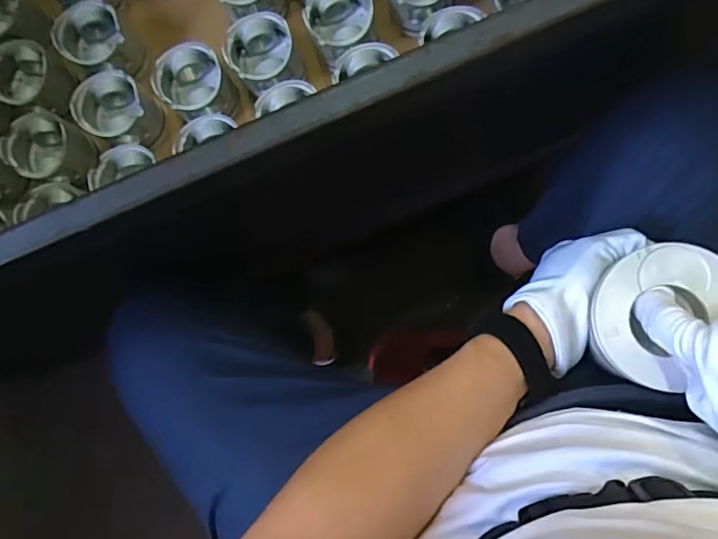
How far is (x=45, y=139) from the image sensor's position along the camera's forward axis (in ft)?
2.61

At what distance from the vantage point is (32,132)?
0.77 meters

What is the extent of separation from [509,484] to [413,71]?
23.4 cm

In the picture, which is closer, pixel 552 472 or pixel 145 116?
pixel 552 472

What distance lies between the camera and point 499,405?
335mm

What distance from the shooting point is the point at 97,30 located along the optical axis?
816 millimetres

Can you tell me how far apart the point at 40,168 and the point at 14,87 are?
128mm

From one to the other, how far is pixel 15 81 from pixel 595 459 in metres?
0.89

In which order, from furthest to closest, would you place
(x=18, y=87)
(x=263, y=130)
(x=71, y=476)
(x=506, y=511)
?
(x=71, y=476)
(x=18, y=87)
(x=263, y=130)
(x=506, y=511)

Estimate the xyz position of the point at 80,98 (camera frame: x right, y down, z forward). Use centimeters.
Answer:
(-38.1, -23.5, 76.0)

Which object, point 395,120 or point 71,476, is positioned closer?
point 395,120

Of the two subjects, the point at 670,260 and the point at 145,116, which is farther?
the point at 145,116

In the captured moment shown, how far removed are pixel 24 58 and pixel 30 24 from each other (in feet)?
0.29

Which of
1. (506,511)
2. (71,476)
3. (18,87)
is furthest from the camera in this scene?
(71,476)

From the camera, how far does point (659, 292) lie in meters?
0.34

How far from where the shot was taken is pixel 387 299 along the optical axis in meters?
0.94

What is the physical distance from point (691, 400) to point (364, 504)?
19.2cm

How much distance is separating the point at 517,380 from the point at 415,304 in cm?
60.2

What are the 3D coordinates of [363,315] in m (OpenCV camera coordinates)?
(0.008, 0.077, 0.924)

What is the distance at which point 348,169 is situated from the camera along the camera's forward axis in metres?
0.85

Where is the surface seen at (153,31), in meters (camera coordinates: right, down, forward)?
(-0.336, -0.389, 0.905)

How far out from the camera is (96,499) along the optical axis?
1.50m

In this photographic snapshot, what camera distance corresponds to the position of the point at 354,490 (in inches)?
10.53
